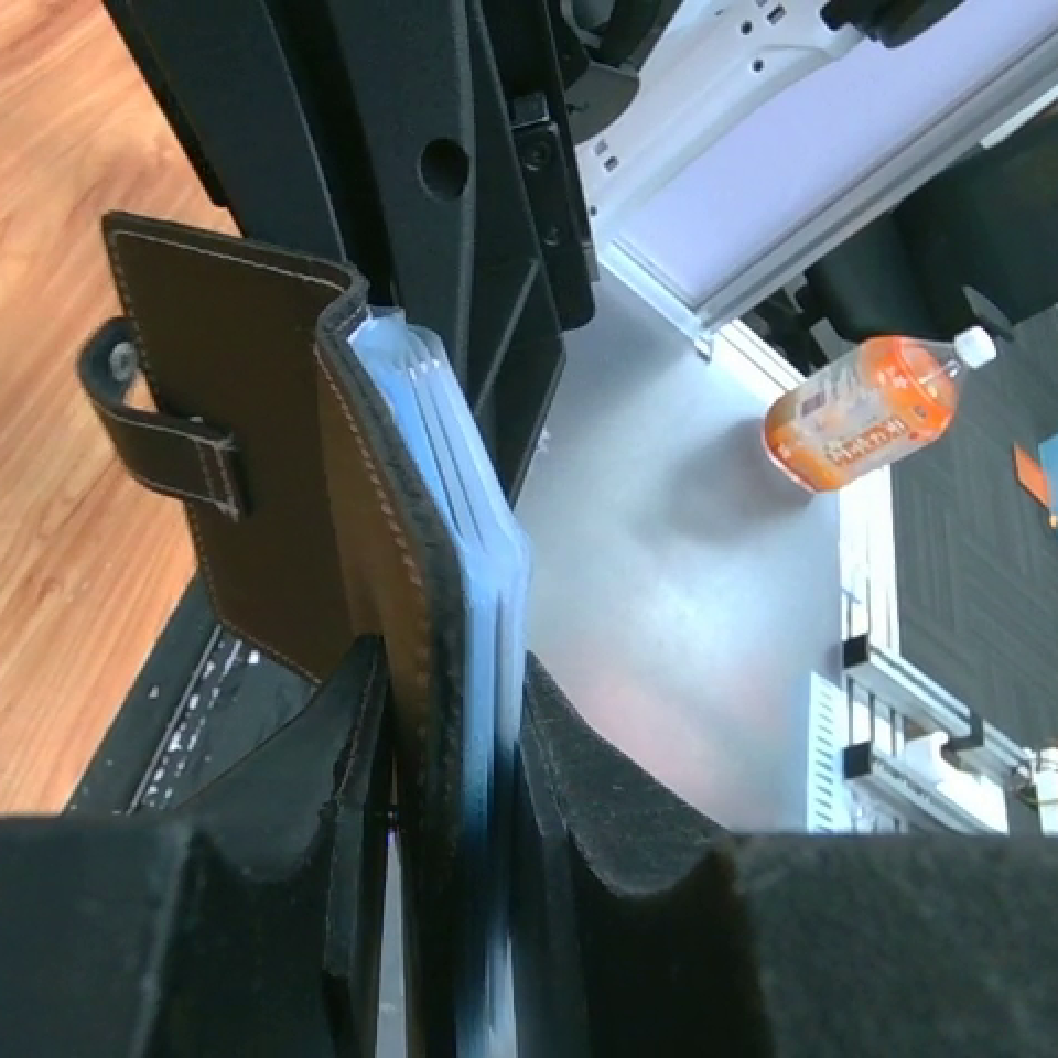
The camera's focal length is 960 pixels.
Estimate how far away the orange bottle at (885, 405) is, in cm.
85.9
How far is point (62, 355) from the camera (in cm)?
51.4
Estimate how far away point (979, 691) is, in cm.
274.6
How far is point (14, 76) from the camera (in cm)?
57.3
